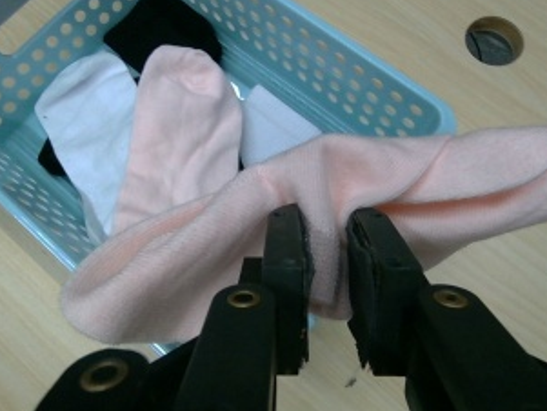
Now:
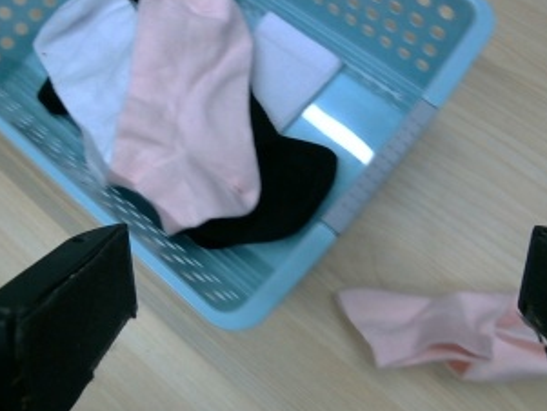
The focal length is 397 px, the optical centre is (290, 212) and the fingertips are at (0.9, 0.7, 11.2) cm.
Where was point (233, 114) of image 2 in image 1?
[224, 185]
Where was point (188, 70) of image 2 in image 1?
[182, 145]
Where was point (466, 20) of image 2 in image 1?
[433, 120]
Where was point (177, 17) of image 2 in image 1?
[173, 95]
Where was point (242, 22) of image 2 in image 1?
[233, 96]
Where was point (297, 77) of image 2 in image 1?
[282, 147]
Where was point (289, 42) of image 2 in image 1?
[277, 115]
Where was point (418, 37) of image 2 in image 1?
[393, 123]
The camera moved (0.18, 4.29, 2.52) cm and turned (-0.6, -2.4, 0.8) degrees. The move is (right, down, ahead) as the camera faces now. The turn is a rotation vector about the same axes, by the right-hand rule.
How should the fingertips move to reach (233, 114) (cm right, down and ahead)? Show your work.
Same point in image 1: (224, 185)
Lens distortion: small
Without the rotation = (224, 185) rotated by (0.6, 2.4, -0.8) degrees = (241, 182)
Parallax in y = 182 - 114 = 68 px
Pixels from centre = 182 - 212 = -30 px
Depth = (focal length × move down - pixels from centre × move ahead) / parallax = (397 × 4.29 - (-30) × 2.52) / 68 = (1703.13 - (-75.6)) / 68 = 1778.73 / 68 = 26.2 cm
Right of the camera = (x - centre x) × depth / focal length = (233 - 290) × 26.2 / 397 = -3.8 cm
Down from the camera = (y - centre y) × depth / focal length = (114 - 212) × 26.2 / 397 = -6.5 cm
From the fingertips = (right, down, depth) - fingertips = (-3.8, -6.5, 26.2) - (0.9, 0.7, 11.2) = (-4.7, -7.2, 15.0) cm
Would the fingertips close on that exact spot? no
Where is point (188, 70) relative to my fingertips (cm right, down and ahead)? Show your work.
Same point in image 1: (182, 145)
Lens distortion: small
Without the rotation = (182, 145) rotated by (0.6, 2.4, -0.8) degrees = (199, 143)
Parallax in y = 143 - 70 = 73 px
Pixels from centre = 143 - 212 = -69 px
Depth = (focal length × move down - pixels from centre × move ahead) / parallax = (397 × 4.29 - (-69) × 2.52) / 73 = (1703.13 - (-173.88)) / 73 = 1877.01 / 73 = 25.7 cm
Right of the camera = (x - centre x) × depth / focal length = (188 - 290) × 25.7 / 397 = -6.6 cm
Down from the camera = (y - centre y) × depth / focal length = (70 - 212) × 25.7 / 397 = -9.2 cm
From the fingertips = (right, down, depth) - fingertips = (-6.6, -9.2, 25.7) - (0.9, 0.7, 11.2) = (-7.5, -9.9, 14.5) cm
Would the fingertips close on that exact spot? no
